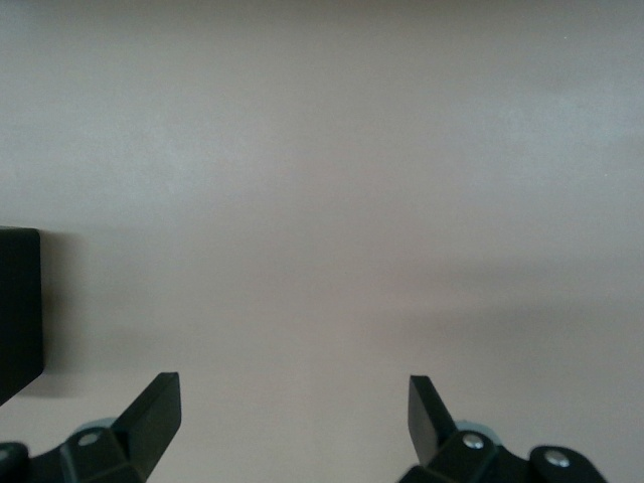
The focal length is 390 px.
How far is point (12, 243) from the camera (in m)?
0.498
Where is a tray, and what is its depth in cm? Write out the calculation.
Position in the image: (17, 307)
Edges: (22, 228), (22, 388)
Apparent size = 388 - 228 = 160 px
Actual size ≈ 22.3 cm
Depth = focal length * actual size / apparent size = 390 * 22.3 / 160 = 54.4 cm
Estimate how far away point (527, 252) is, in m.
0.549
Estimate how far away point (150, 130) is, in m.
0.544
